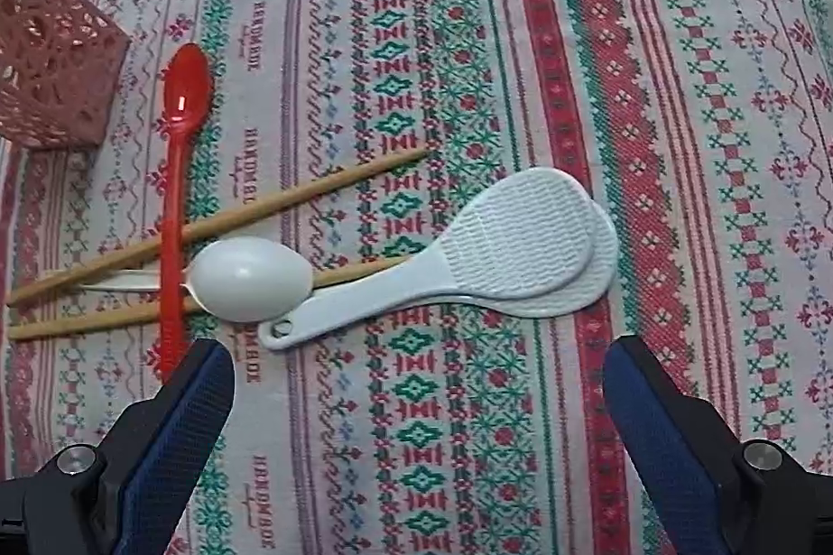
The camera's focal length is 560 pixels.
Would the white round spoon at (244, 281) be narrow enough for fingers opened to 7 cm? Write 1 for yes and 0 for no.
1

To get the white rice paddle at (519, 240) onto the red spoon at (189, 73), is the required image direction down or up?
up

The white rice paddle stays where it is. Does the white round spoon at (244, 281) need to be moved left or right to reach it?
right

